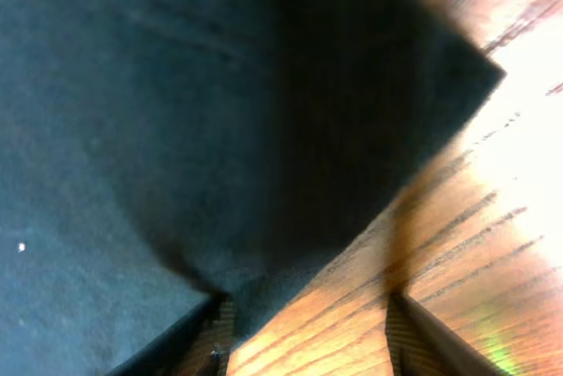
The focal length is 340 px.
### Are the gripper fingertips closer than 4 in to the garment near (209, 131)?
Yes

